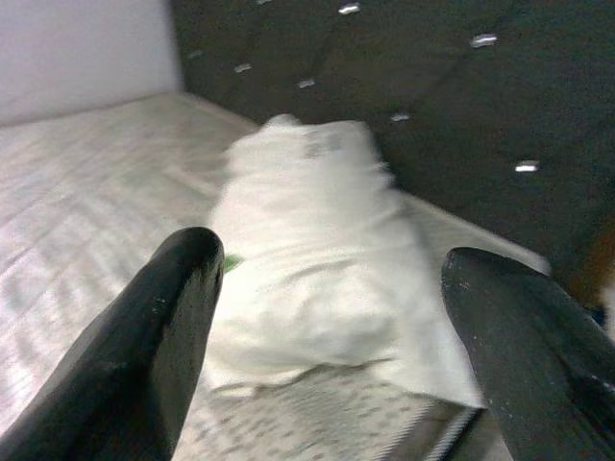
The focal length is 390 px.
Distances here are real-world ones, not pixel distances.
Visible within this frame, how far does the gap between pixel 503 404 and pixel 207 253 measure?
0.230ft

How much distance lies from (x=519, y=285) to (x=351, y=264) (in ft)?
1.299

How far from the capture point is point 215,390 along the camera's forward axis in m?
0.474

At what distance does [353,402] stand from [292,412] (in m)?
0.076

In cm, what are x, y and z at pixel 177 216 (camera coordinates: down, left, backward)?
(-2.9, 26.7, -79.9)

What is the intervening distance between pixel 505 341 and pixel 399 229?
474 millimetres

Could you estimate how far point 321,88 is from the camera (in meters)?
0.933

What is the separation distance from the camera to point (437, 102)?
29.02 inches

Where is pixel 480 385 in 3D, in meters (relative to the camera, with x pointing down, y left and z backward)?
(0.034, -0.038, -0.085)

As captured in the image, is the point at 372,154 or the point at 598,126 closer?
the point at 598,126

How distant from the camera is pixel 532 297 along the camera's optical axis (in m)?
0.072

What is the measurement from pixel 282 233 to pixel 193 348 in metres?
0.431

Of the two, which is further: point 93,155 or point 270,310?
point 93,155

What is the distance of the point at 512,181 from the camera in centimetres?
69.7

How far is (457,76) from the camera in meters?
0.691

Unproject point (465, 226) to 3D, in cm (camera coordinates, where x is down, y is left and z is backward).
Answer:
(-1.0, -31.4, -77.8)

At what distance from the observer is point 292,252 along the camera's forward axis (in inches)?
19.23

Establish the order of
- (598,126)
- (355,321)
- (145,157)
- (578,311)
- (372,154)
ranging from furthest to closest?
(145,157), (372,154), (598,126), (355,321), (578,311)

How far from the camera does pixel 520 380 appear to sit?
2.77 inches

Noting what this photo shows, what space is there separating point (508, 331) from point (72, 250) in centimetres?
78.7

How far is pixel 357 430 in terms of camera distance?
457 mm

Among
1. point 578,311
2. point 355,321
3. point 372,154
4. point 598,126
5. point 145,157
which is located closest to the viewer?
point 578,311

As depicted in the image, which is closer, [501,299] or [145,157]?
[501,299]
